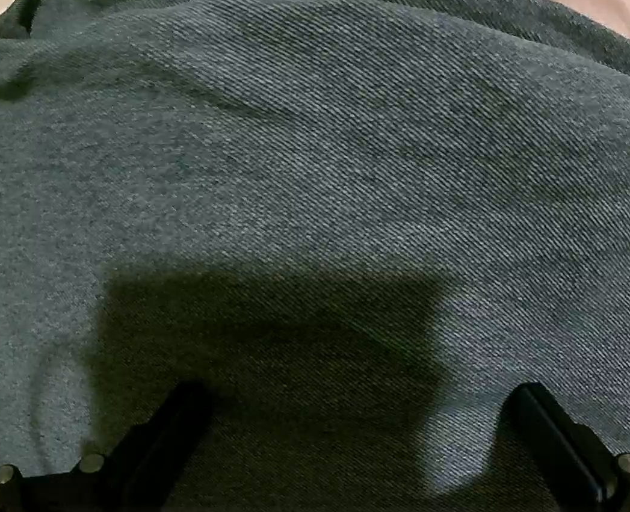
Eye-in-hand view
Query: I'd like the distance from the camera to point <195, 280>.
Result: 10.5 centimetres
Query: From this vantage point, how far off is point <116, 186>?
Result: 10.9 centimetres
Query: Let me know the depth of point <316, 224>.
Result: 10.0 centimetres
